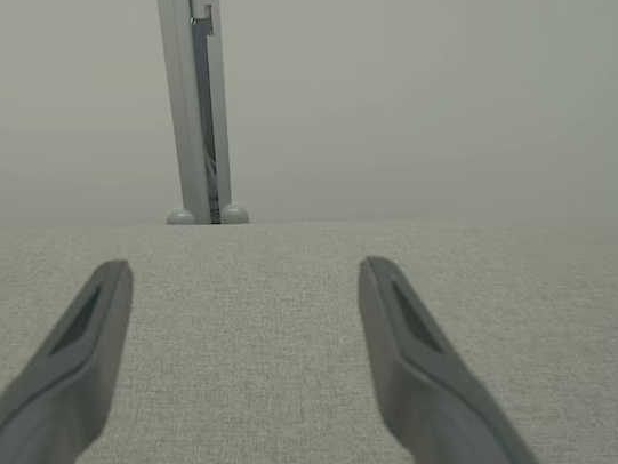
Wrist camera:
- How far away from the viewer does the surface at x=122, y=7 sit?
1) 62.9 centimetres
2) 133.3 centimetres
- 1
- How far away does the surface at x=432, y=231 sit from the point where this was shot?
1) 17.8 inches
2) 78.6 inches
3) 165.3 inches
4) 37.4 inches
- 1
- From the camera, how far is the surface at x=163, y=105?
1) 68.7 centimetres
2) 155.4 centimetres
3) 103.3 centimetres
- 1
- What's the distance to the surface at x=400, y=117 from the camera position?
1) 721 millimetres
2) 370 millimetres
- 1
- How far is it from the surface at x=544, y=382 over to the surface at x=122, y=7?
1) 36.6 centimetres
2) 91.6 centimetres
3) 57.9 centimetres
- 3
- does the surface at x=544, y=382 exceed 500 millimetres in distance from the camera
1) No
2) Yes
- 1
